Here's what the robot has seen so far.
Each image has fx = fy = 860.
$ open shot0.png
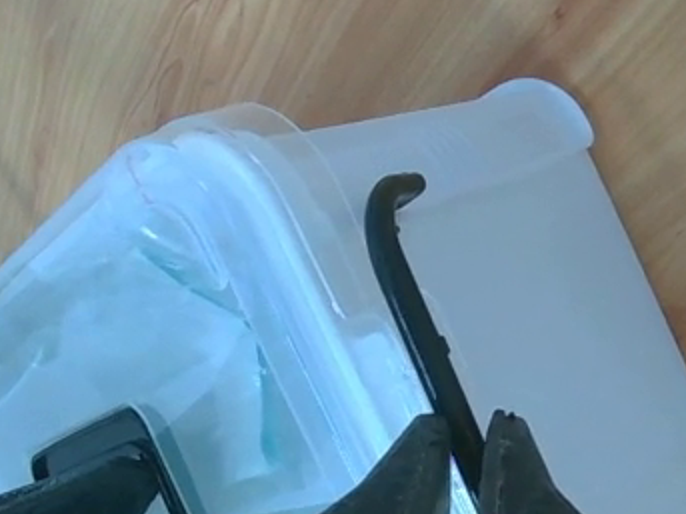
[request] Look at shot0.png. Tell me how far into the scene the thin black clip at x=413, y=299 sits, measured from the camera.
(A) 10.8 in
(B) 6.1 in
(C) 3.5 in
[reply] B
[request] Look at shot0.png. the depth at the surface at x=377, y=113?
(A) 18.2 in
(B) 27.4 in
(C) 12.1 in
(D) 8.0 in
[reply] C
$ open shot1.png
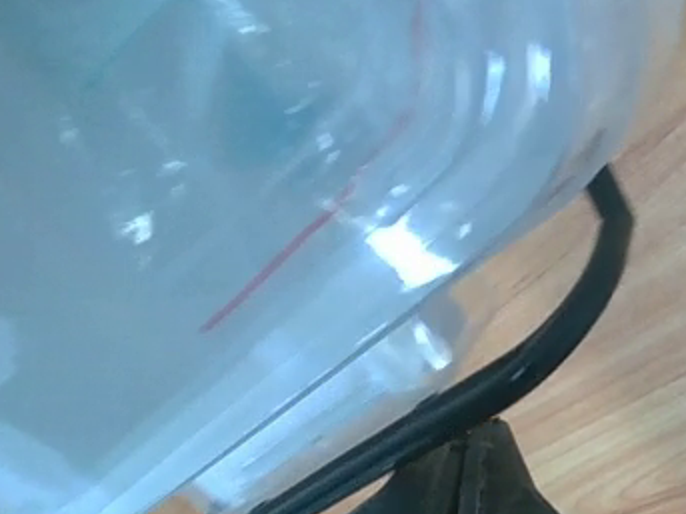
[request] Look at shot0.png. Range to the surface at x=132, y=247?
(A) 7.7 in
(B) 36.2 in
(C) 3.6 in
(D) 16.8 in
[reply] A
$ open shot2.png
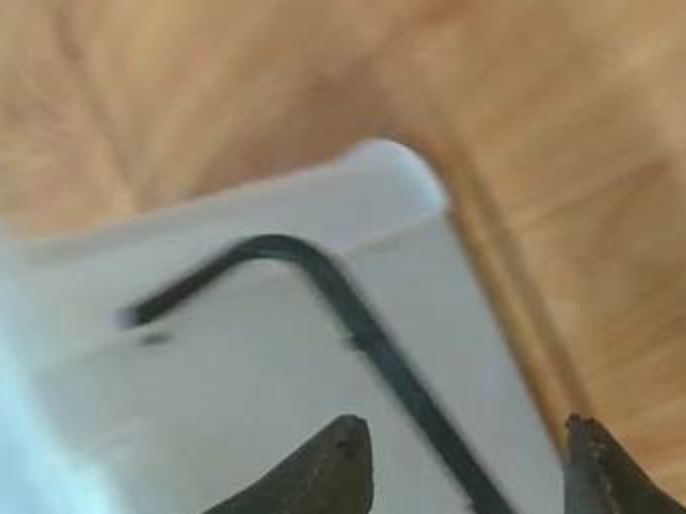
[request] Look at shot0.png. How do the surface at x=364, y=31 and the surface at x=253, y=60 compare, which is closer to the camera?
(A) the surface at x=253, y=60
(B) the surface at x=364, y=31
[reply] B
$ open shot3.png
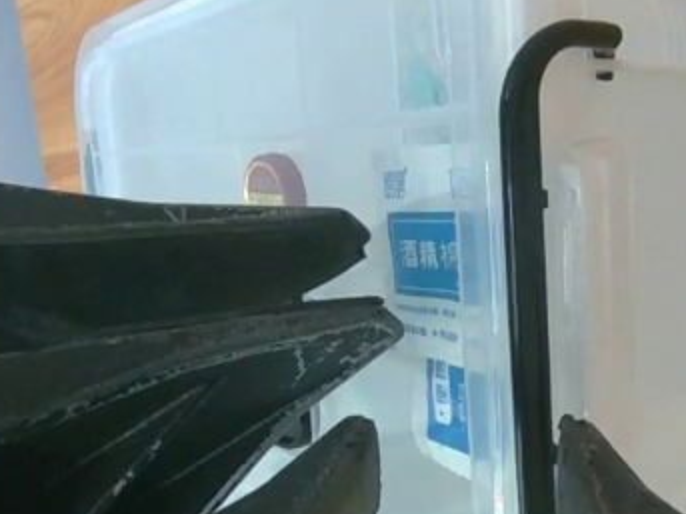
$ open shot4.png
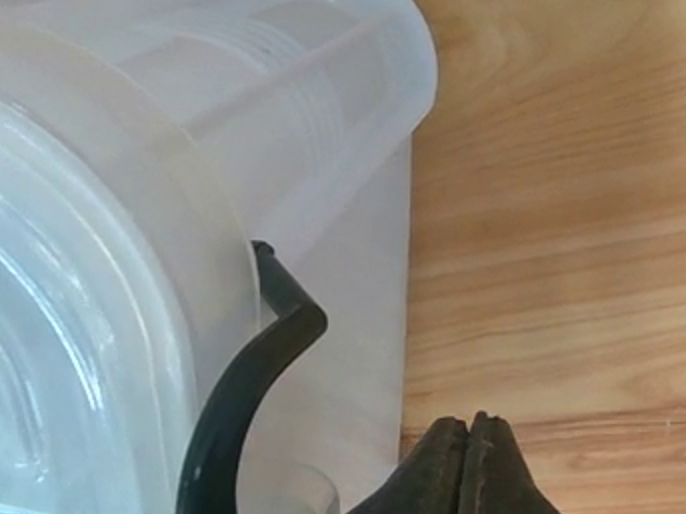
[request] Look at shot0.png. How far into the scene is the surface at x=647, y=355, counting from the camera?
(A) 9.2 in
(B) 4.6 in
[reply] A
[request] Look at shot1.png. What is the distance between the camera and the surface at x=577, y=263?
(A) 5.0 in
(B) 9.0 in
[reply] B
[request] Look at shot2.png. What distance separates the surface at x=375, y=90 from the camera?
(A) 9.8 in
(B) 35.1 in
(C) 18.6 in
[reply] A
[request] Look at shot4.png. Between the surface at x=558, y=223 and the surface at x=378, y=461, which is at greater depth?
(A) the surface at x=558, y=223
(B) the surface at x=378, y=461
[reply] B
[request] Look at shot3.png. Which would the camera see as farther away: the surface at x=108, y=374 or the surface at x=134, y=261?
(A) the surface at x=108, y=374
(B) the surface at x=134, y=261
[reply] B
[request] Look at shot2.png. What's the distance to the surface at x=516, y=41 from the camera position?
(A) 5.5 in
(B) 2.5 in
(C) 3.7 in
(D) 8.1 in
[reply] D
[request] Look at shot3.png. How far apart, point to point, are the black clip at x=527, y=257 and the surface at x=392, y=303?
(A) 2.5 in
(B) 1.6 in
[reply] A
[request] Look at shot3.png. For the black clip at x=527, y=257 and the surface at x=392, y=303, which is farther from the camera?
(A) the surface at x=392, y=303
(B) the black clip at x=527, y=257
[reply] A
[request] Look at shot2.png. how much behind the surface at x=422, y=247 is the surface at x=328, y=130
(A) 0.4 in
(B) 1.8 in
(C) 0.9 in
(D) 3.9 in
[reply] B
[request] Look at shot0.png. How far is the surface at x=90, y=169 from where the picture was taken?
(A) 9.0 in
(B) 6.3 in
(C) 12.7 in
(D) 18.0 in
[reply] D
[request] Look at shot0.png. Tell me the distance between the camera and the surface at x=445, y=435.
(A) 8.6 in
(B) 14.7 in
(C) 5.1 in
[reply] C
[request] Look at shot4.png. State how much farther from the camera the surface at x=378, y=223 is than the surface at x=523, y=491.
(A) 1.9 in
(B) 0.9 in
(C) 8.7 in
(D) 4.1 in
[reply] D
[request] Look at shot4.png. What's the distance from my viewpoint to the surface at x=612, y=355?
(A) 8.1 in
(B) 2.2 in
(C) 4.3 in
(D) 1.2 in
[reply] A
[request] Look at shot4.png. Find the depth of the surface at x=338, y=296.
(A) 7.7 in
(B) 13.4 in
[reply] A
